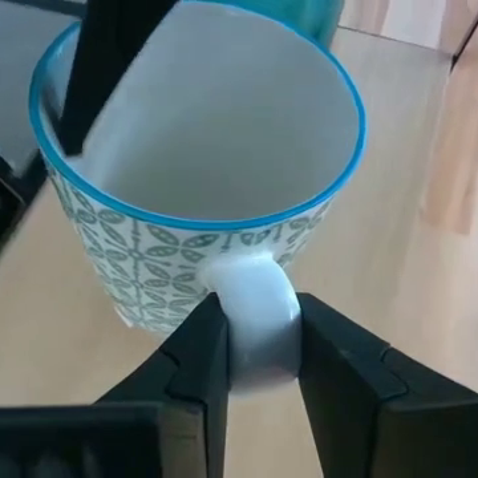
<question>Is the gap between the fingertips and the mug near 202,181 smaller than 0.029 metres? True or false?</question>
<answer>false</answer>
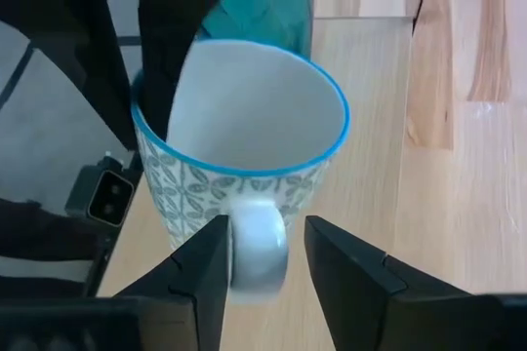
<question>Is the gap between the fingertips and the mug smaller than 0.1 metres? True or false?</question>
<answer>true</answer>
